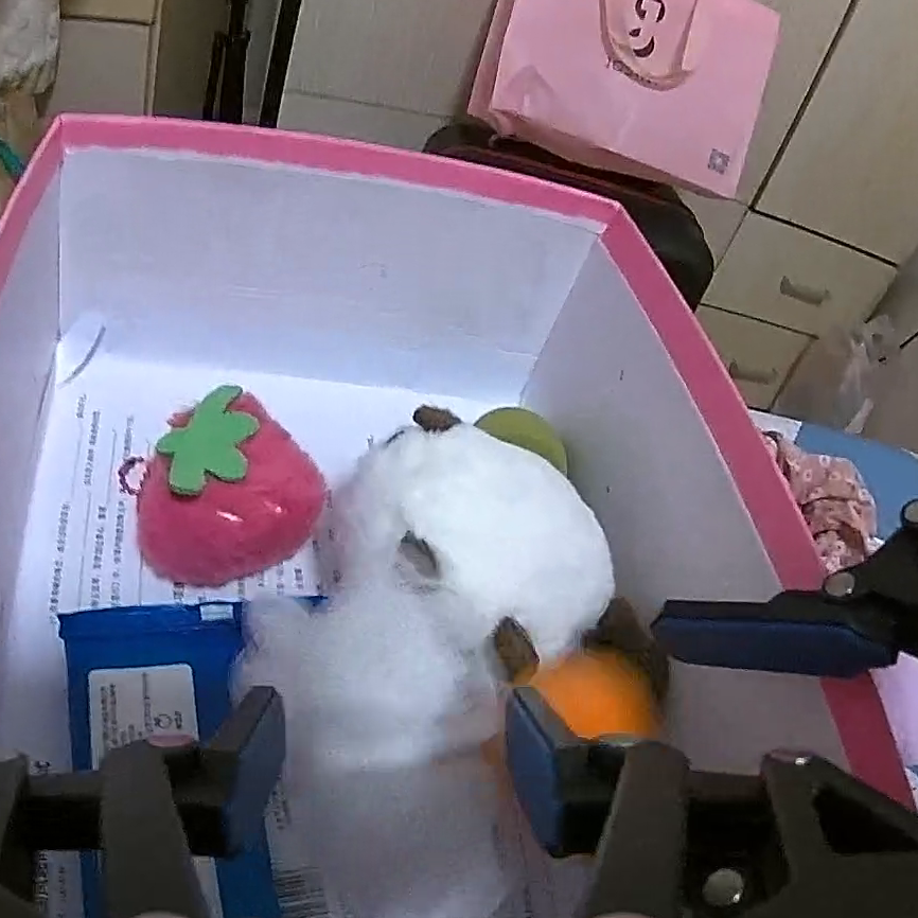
**Question:** How wide is the pink strawberry plush at pixel x=231, y=493 where the fingers would close on it? Use a full sentence.
**Answer:** In reality, the pink strawberry plush at pixel x=231, y=493 is 6.0cm wide.

**Question:** Is the pink box nearer to the camera than the white animal plush at pixel x=486, y=525, or the other way round? Use a full sentence.
**Answer:** From the camera's viewpoint, the closer of the white animal plush at pixel x=486, y=525 and the pink box is the white animal plush.

**Question:** For this image, determine the depth of the blue packet. Use a full sentence.
**Answer:** The camera is separated from the blue packet by 21.2cm.

**Question:** Depth of the pink strawberry plush at pixel x=231, y=493 from the viewer? Use a full sentence.
**Answer:** By my estimate, the pink strawberry plush at pixel x=231, y=493 is 23.2cm from the camera.

**Question:** Say the depth of the pink paper bag. Use a full sentence.
**Answer:** The camera's distance to the pink paper bag comes out to 74.0cm.

